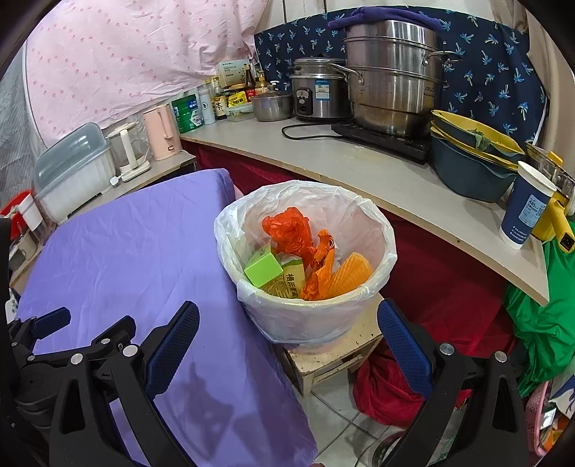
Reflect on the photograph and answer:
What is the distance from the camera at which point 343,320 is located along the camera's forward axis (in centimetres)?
27.5

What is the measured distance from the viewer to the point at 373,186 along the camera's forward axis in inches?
14.90

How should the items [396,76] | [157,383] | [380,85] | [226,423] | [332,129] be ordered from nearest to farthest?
[157,383] → [226,423] → [396,76] → [380,85] → [332,129]

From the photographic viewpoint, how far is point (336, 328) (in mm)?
298

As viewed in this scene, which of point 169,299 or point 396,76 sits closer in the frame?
point 169,299

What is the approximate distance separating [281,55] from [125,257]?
1221 millimetres

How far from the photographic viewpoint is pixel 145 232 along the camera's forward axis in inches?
15.43

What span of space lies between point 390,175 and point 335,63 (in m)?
0.52

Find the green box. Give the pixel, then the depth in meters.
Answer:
(264, 268), 0.256 meters

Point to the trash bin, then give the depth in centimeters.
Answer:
[316,316], 24.0 centimeters

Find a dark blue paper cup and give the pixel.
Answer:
(527,205)

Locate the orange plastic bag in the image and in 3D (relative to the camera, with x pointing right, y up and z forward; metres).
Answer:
(291, 230), at (0.004, 0.015, 0.302)

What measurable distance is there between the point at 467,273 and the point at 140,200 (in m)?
0.80

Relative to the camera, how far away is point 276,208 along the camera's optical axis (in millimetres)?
405

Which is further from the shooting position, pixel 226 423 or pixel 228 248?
pixel 228 248

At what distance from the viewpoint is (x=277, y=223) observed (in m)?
0.29

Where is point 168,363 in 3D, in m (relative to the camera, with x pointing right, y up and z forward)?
(-0.050, -0.051, 0.073)

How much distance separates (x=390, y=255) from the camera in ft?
0.86

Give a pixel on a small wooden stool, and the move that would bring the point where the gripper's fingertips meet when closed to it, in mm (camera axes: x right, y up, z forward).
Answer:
(334,359), offset (95, -211, 284)

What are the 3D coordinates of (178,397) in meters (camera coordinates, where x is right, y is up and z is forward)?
(-0.121, -0.171, 0.177)

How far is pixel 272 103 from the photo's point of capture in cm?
76.7

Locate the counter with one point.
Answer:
(359, 169)

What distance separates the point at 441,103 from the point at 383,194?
370 mm
